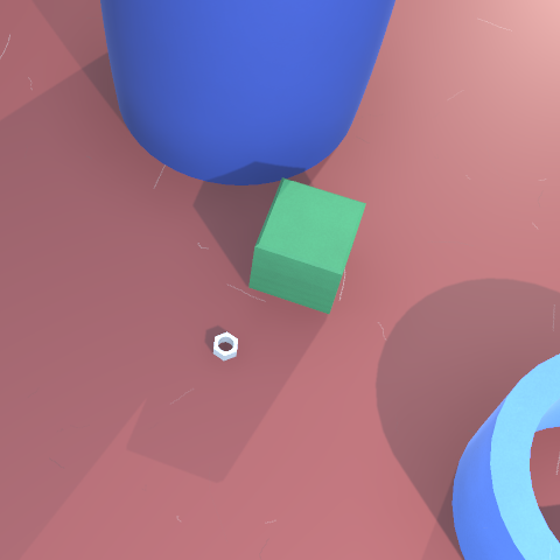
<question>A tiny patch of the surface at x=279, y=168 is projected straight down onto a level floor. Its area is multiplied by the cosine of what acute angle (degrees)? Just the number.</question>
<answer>85</answer>
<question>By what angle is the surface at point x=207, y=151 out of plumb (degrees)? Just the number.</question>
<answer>4</answer>
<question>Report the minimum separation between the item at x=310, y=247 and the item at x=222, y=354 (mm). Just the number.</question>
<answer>25</answer>
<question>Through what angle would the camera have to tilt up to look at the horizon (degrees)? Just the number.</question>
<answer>60</answer>
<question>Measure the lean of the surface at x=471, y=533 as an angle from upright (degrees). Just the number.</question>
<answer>0</answer>
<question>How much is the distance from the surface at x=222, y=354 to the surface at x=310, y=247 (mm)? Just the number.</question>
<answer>56</answer>
